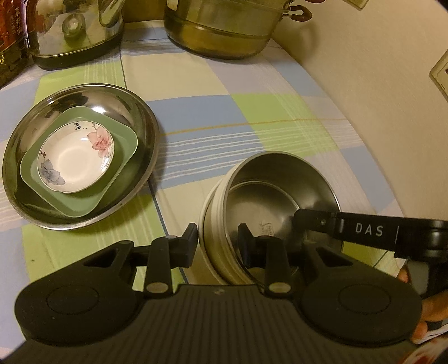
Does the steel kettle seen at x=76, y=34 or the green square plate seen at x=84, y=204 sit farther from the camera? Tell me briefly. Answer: Farther: the steel kettle
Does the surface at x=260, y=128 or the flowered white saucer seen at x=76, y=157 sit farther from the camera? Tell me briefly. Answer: Farther: the surface at x=260, y=128
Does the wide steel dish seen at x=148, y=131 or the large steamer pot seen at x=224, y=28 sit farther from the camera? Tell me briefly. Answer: Farther: the large steamer pot
